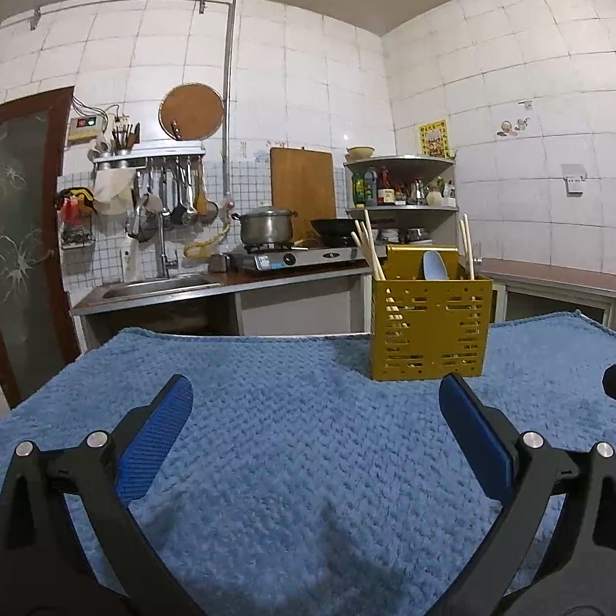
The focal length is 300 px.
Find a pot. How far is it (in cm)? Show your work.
Pixel: (265, 226)
Opposite edges: (263, 206), (266, 243)
Size in the image = √((266 − 263)² + (243 − 206)²) = 37 px
Actual size ≈ 16.5 cm
Depth = focal length × actual size / size in the image = 300 × 16.5 / 37 = 133.8 cm
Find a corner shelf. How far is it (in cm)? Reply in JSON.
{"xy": [404, 187], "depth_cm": 185.1}
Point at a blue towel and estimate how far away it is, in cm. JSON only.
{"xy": [295, 450], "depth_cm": 24.6}
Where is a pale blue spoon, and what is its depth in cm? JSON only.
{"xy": [434, 265], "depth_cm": 39.8}
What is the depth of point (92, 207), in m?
1.081
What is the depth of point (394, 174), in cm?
186.6
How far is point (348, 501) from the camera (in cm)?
18.4
